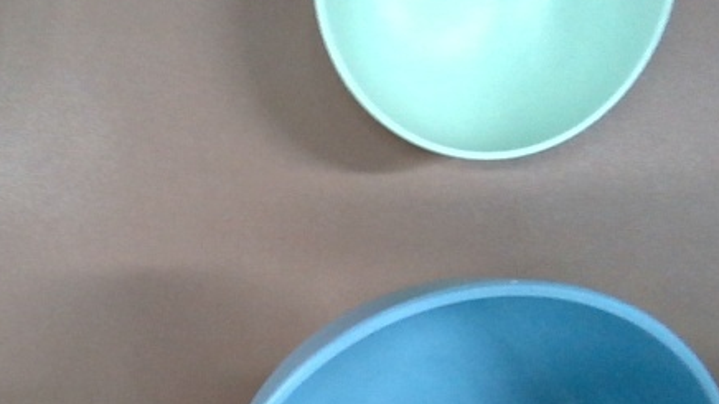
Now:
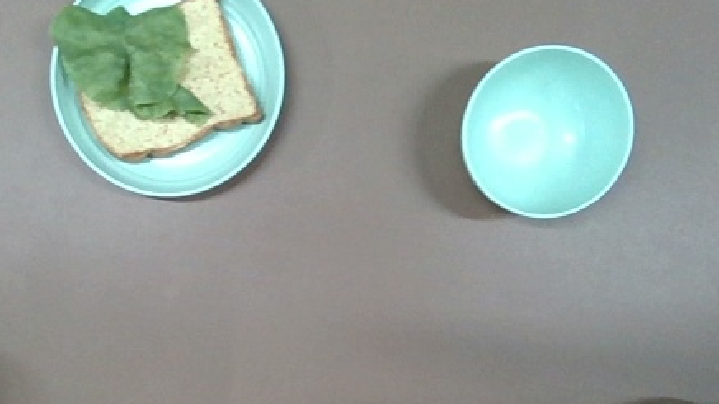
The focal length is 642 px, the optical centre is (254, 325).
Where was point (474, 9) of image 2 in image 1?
out of view
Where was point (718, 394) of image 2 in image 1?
out of view
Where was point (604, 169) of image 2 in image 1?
[619, 36]
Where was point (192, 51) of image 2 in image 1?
out of view
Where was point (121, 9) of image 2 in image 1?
out of view
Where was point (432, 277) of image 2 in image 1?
[313, 293]
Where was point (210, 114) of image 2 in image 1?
out of view
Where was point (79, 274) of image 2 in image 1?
out of view
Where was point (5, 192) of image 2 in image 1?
out of view
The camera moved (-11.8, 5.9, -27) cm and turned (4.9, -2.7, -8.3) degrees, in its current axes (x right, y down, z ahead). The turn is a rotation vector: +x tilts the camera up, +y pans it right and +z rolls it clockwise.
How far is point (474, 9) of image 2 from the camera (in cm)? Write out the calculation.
Same point in image 1: out of view, so can't triangulate
Depth by eye ~ 54.6 cm
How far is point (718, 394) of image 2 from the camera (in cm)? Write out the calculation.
Same point in image 1: out of view, so can't triangulate
Depth by eye ~ 57.8 cm
